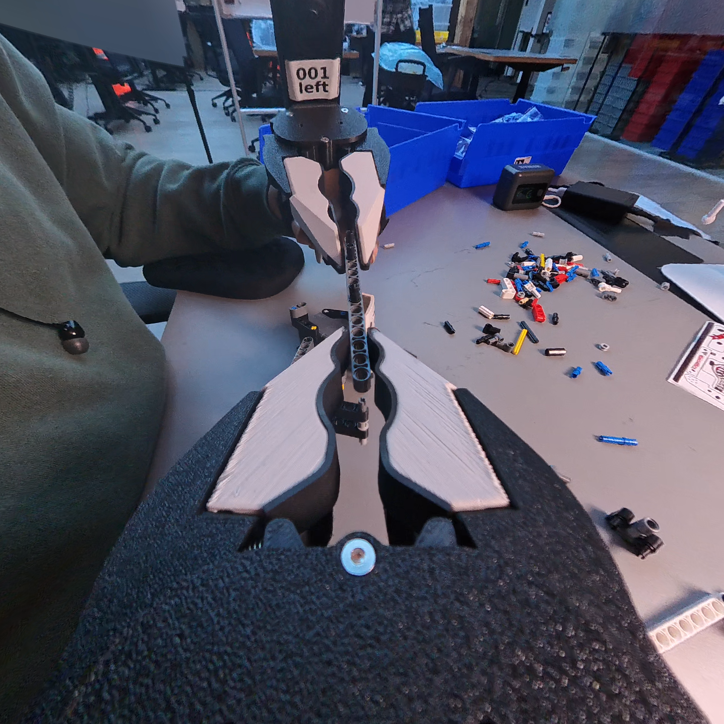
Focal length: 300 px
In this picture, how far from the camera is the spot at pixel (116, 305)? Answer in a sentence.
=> The z-distance from the camera to the spot at pixel (116, 305) is 24.3 centimeters.
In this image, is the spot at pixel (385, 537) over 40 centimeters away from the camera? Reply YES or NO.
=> NO.
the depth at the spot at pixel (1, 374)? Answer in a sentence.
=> The spot at pixel (1, 374) lies at roughly 14.5 centimeters from the camera.
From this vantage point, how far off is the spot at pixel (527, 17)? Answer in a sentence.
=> The range from the camera to the spot at pixel (527, 17) is 451.9 centimeters.
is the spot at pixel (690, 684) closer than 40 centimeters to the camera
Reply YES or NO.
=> YES.
